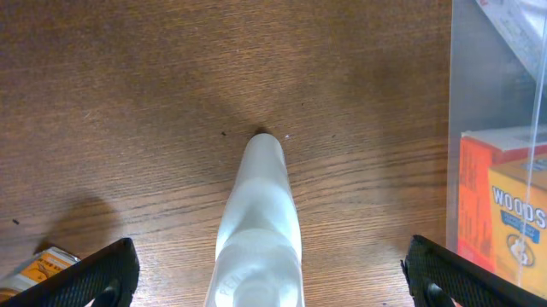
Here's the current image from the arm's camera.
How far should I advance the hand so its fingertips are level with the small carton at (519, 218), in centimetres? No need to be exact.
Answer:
4 cm in the pointing direction.
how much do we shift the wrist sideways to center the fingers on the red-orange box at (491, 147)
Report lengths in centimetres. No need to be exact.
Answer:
Should be 13 cm right.
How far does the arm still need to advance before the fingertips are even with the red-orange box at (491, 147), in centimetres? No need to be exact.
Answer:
Around 7 cm to go.
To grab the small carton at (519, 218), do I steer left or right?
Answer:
Pretty sure it's right.
